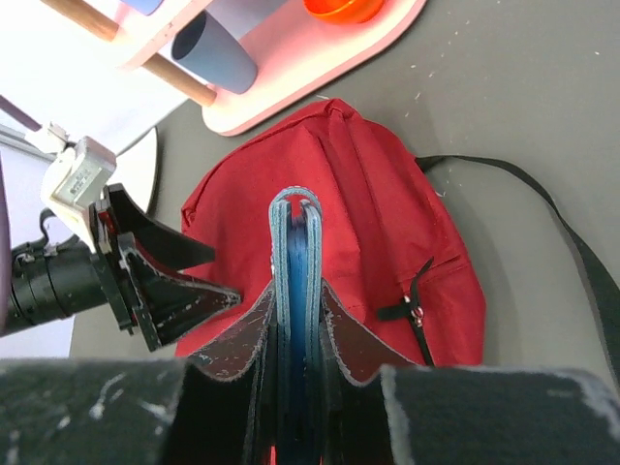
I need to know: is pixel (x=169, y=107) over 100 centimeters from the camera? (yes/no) No.
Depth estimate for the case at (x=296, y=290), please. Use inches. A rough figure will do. It's about 4 inches away.
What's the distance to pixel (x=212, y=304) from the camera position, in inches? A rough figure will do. It's roughly 13 inches from the lens.
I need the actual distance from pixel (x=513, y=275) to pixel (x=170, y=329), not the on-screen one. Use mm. roughly 285 millimeters
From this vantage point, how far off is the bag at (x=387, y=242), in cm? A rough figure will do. It's roughly 31 centimeters from the lens.
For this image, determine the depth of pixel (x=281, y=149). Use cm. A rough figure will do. Maybe 36 centimeters.
